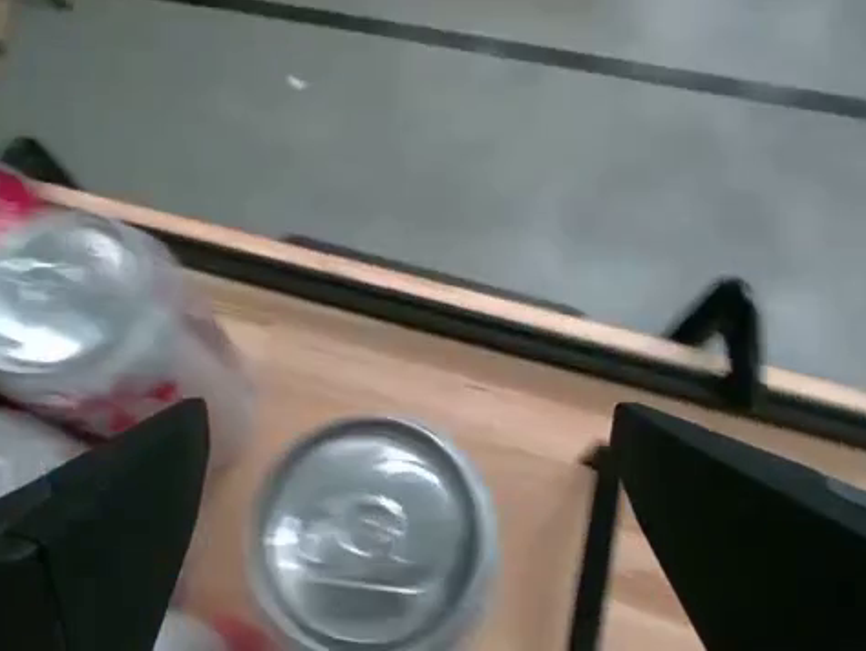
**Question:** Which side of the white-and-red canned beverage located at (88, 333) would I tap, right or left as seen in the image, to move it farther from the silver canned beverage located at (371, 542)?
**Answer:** right

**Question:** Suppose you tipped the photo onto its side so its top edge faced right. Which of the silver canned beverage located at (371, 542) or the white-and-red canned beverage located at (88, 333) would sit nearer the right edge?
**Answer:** the white-and-red canned beverage

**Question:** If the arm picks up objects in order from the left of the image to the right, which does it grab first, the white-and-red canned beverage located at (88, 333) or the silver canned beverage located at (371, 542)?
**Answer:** the white-and-red canned beverage

